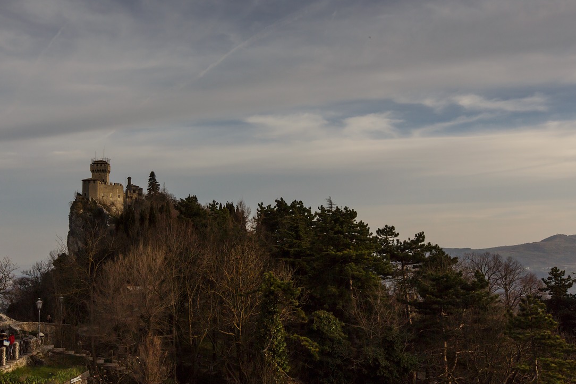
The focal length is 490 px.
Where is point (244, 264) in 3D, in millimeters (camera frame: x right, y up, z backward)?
(-2900, -4776, -32279)

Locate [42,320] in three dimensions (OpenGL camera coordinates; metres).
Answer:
(-24.23, -12.68, -47.68)

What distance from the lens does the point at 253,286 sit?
31.9 metres

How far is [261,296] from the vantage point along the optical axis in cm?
3167

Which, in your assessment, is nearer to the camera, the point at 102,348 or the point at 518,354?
the point at 518,354

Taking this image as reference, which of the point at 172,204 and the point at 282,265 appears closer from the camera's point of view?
the point at 282,265

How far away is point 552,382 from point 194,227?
3247 centimetres

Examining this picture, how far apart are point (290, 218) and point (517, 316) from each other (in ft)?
64.6

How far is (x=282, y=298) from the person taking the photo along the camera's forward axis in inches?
1166

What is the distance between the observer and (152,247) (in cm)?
3802

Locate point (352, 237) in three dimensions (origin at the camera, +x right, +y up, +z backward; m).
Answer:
(4.77, -3.44, -36.99)

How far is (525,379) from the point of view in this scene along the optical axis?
3135 centimetres

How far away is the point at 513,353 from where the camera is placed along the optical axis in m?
30.4

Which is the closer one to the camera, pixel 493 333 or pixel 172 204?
pixel 493 333

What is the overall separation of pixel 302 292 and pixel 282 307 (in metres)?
7.00

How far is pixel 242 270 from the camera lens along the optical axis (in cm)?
3156

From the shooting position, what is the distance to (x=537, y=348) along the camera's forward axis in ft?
91.8

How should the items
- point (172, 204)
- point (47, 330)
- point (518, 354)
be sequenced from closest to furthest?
point (518, 354) → point (47, 330) → point (172, 204)

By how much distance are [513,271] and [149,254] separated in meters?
47.4

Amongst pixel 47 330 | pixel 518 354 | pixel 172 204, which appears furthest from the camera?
pixel 172 204

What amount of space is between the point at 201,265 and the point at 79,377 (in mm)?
11210

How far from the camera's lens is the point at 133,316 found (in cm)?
3122

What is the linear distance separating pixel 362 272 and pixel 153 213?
25823 millimetres
